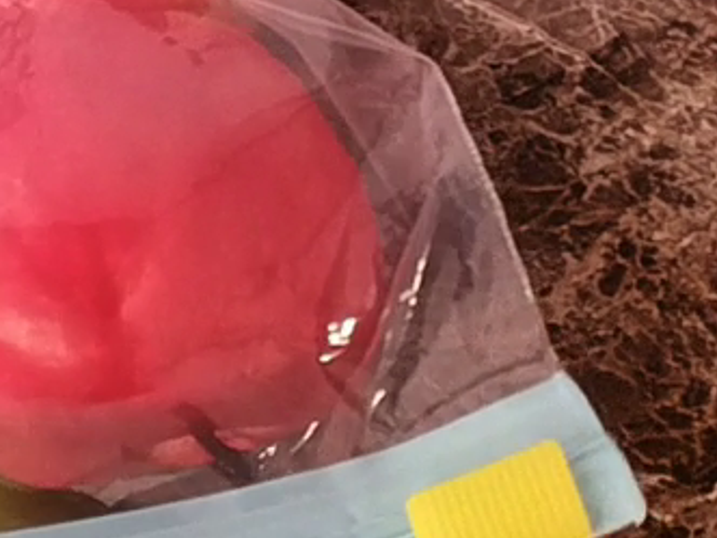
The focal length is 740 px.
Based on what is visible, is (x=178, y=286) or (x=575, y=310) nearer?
(x=178, y=286)

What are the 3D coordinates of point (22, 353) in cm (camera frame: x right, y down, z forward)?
(-4.2, 1.1, 8.6)

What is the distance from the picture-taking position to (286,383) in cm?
9.8

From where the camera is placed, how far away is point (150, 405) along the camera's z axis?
9.2 cm

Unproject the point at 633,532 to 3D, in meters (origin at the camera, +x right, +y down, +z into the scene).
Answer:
(0.046, 0.043, 0.111)

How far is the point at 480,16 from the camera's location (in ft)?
0.469

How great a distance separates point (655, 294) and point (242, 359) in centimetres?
6.9

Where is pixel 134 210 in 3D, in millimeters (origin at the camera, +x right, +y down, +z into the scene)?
(-29, -7, 91)

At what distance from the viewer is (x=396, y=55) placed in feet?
0.470

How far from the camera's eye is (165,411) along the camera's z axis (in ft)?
0.304

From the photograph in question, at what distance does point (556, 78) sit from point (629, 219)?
3.0cm

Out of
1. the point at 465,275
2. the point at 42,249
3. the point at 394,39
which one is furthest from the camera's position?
the point at 394,39

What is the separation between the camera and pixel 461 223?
0.126m

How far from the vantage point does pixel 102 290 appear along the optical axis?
0.290 ft

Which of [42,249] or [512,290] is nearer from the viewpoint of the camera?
[42,249]

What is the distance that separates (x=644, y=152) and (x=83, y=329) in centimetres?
9.6

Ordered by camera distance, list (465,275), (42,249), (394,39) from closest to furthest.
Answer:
(42,249) < (465,275) < (394,39)

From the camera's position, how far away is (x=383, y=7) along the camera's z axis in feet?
0.503

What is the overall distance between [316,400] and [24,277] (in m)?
0.042

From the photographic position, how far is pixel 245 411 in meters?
0.097

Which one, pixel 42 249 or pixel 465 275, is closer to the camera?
pixel 42 249

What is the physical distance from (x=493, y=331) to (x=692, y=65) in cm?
6.0
